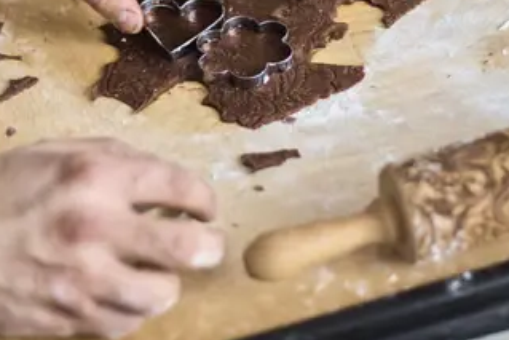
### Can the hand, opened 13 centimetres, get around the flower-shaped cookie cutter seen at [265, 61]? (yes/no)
yes

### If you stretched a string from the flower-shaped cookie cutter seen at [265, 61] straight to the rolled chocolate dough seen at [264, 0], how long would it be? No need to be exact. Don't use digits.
seven centimetres

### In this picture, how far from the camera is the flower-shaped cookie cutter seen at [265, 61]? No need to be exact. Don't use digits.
one hundred eighteen centimetres

